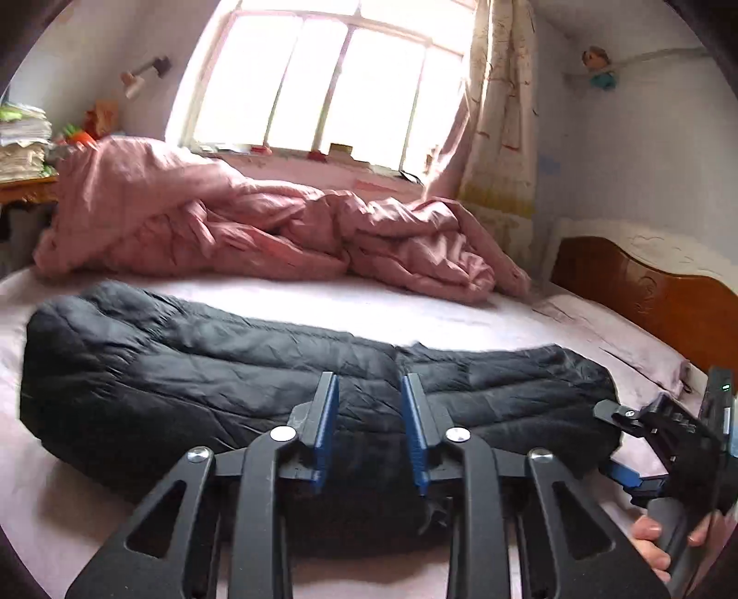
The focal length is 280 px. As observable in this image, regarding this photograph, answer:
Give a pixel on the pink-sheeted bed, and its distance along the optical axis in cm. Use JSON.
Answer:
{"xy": [323, 300], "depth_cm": 53.8}

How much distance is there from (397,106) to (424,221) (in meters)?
0.907

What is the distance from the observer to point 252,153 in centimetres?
110.4

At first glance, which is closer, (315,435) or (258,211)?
(315,435)

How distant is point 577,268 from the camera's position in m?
1.168

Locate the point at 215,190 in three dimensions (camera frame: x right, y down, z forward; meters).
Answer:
(-0.319, -0.247, 0.503)

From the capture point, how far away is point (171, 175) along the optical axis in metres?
0.393

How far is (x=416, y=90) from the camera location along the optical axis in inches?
46.38

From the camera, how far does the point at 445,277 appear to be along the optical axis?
2.406ft

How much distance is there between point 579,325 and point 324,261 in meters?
0.825

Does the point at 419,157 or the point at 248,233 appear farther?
the point at 419,157

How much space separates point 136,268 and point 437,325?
24.01 inches

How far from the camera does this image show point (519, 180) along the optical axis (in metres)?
1.088

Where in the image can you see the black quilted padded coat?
(207, 368)

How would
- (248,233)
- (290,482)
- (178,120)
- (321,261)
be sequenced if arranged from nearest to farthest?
(290,482) → (248,233) → (321,261) → (178,120)

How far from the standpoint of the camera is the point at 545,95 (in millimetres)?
1066

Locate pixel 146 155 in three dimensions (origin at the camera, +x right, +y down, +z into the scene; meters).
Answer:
(-0.419, -0.290, 0.358)

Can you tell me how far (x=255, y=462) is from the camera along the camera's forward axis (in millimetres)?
64

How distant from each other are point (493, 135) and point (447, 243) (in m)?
0.724
